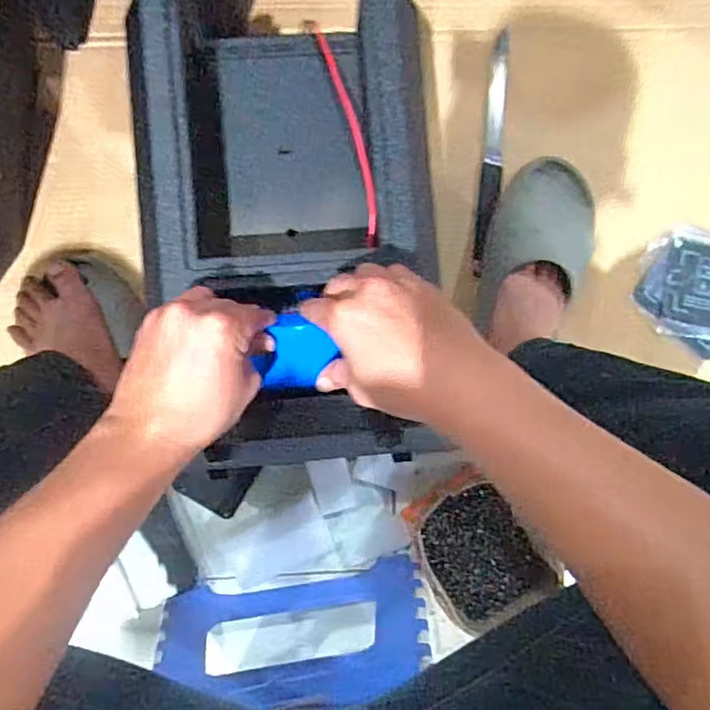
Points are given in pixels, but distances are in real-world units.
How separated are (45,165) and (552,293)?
64.3cm

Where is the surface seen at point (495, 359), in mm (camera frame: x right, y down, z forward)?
(84, 2, 356)

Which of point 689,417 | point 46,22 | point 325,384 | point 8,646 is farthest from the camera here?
point 46,22

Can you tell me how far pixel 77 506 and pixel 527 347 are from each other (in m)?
0.48

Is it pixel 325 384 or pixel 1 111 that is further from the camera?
pixel 1 111

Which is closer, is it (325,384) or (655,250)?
(325,384)

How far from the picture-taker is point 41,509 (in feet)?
1.02

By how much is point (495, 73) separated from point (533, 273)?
284mm

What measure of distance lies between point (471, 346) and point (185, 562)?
1.767 feet

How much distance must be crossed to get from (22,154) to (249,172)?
14.59 inches

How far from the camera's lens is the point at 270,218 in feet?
1.75

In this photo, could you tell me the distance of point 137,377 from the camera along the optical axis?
1.209 ft

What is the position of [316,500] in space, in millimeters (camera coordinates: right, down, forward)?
(-48, 181, 739)

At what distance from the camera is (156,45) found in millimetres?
440

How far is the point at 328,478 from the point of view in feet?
2.43

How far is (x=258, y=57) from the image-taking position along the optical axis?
523mm

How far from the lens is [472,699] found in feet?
1.24

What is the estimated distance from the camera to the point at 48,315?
2.208 feet

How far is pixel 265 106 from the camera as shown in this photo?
0.52m

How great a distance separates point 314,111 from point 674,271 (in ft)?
1.74

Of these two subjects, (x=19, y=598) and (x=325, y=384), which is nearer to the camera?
(x=19, y=598)

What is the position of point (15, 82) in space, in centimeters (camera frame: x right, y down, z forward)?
(-38.1, -30.6, 66.9)

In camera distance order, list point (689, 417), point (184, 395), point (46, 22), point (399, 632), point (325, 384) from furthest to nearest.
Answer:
point (46, 22) → point (399, 632) → point (689, 417) → point (325, 384) → point (184, 395)
